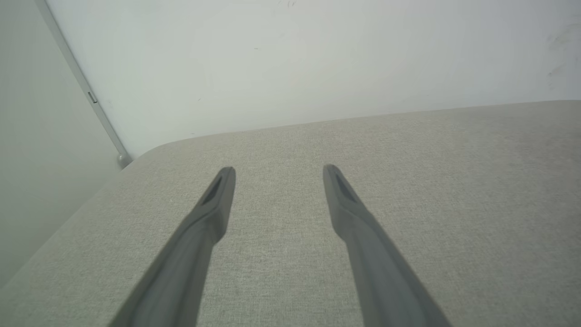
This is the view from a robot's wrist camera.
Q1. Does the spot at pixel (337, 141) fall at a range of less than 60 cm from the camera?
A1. Yes

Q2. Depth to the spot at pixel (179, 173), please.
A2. 38.9 cm

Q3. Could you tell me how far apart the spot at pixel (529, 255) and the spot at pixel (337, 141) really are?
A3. 28.0 cm

